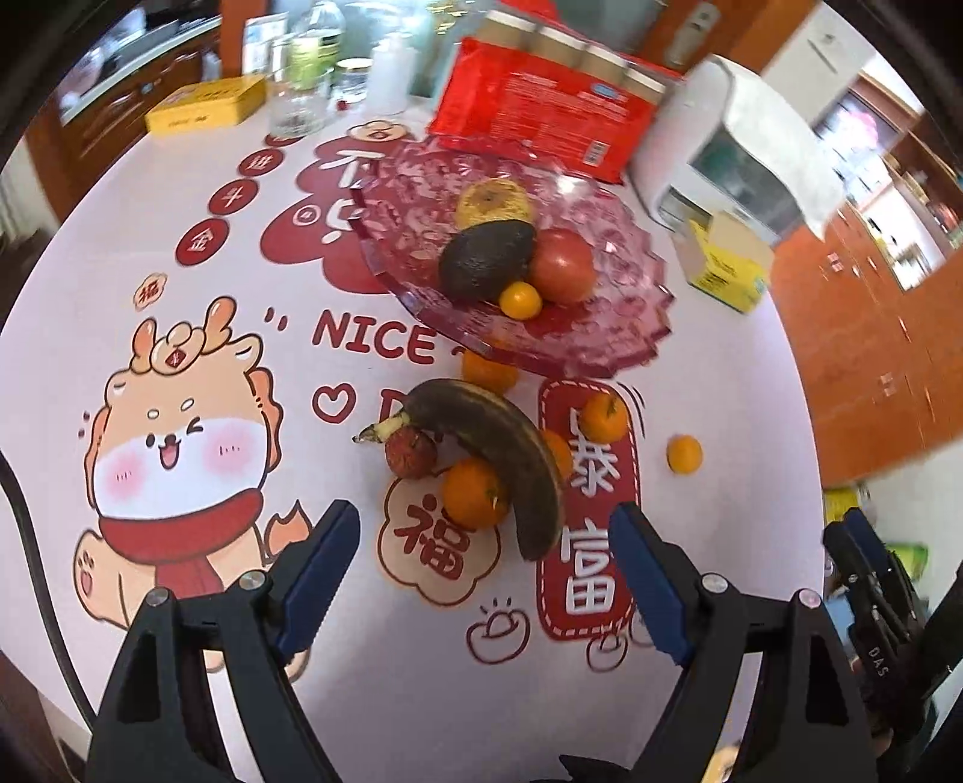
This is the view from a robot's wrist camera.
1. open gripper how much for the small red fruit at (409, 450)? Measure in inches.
1.2 in
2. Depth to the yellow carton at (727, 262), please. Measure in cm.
39.2 cm
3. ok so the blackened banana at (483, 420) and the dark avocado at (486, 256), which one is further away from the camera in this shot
the dark avocado
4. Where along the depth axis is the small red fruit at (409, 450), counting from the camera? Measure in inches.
8.5 in
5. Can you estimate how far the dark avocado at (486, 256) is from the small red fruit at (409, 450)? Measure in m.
0.142 m
